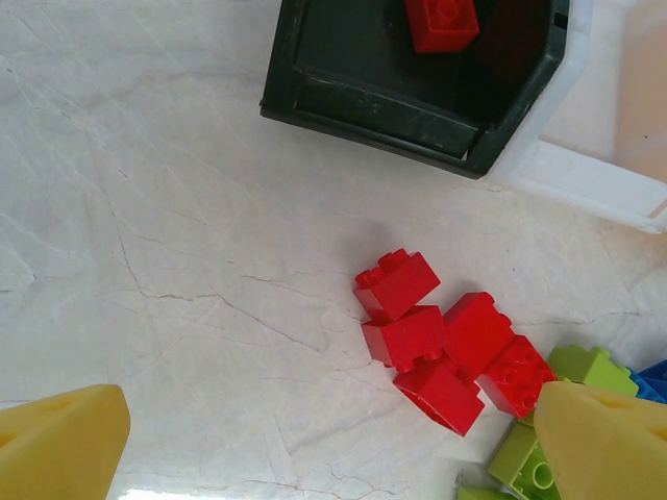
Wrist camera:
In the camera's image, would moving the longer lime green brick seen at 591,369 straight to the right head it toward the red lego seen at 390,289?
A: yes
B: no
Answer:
B
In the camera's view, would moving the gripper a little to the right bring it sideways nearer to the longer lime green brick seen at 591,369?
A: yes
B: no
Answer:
A
